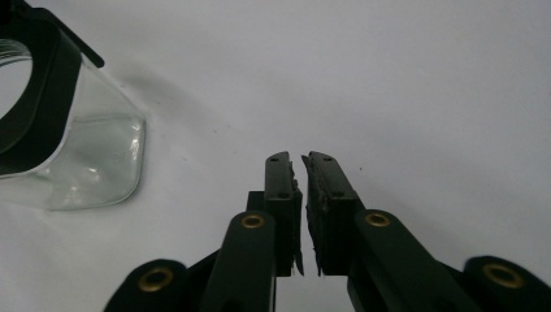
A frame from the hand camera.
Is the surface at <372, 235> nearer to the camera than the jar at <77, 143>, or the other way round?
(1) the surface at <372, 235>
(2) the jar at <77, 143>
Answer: (1)
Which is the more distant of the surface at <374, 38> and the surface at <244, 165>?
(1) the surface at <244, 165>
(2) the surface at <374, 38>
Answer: (2)
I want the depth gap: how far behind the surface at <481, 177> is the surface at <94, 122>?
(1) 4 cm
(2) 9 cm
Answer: (1)
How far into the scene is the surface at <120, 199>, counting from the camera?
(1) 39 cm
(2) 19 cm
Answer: (2)
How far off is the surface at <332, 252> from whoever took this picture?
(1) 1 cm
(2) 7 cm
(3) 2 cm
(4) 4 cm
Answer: (2)
